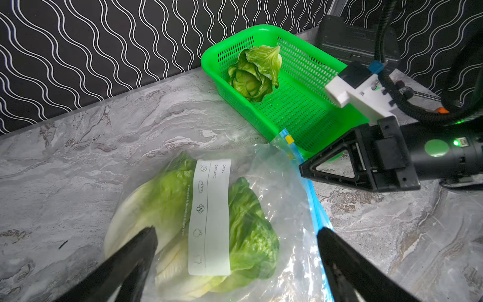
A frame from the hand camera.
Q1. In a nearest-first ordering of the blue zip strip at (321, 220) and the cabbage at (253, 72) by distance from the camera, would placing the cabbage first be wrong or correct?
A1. wrong

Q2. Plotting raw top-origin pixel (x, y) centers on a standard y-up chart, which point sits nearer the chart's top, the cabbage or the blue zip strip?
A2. the blue zip strip

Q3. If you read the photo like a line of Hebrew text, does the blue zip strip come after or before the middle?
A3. before

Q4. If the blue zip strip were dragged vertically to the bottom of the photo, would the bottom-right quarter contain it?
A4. yes

